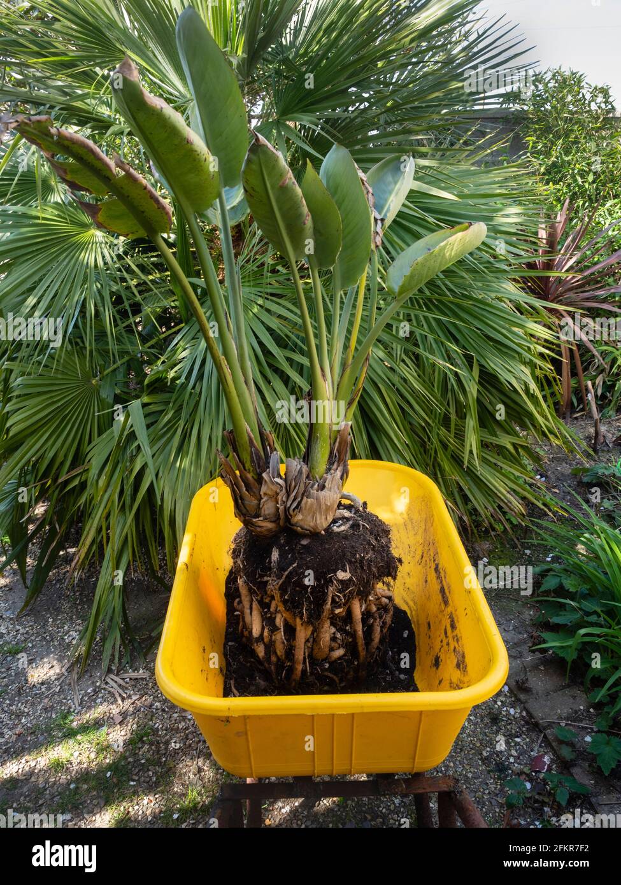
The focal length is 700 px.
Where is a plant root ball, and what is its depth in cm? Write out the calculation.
Location: (316, 599)
Endpoints: (269, 672), (373, 514)
Apparent size = √((373 - 269)² + (672 - 514)²) = 189 px
Actual size ≈ 37.5 cm
Depth = focal length · actual size / apparent size = 700 · 37.5 / 189 = 138.9 cm
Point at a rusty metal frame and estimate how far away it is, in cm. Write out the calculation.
Location: (350, 789)
Endpoints: (220, 798), (469, 798)
Apparent size = 469 - 220 = 249 px
Actual size ≈ 48.1 cm
Depth = focal length · actual size / apparent size = 700 · 48.1 / 249 = 135.2 cm
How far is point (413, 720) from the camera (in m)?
1.132
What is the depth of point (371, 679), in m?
1.496
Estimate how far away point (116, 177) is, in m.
1.073
